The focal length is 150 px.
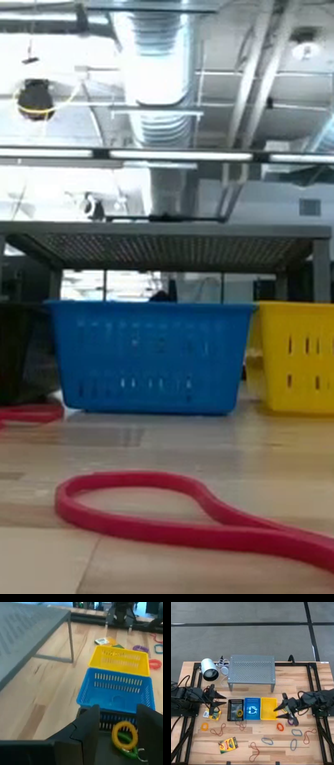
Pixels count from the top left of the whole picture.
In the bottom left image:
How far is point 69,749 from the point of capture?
43 mm

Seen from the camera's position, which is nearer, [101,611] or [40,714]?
[40,714]

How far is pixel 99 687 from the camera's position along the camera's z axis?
382mm

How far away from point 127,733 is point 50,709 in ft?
0.587

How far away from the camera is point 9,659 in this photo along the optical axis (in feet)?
0.730

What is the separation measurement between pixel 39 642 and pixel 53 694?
0.153 m

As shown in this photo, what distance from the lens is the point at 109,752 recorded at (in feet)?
0.871

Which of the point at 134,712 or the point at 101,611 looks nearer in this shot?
the point at 134,712

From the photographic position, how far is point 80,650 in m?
0.520

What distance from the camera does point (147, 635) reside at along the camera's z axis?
1.979ft

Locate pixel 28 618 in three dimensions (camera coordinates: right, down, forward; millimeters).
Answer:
(-108, -137, 329)

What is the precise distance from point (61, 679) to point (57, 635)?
0.261m

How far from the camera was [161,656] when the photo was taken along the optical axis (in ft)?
1.602

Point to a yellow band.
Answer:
(124, 733)

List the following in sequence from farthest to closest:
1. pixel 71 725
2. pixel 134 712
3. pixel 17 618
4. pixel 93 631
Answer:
pixel 93 631 > pixel 17 618 > pixel 134 712 > pixel 71 725

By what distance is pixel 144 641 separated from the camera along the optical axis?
1.850 ft

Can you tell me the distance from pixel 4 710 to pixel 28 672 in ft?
0.425

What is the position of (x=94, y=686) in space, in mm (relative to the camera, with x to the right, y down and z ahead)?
(35, 8, 383)
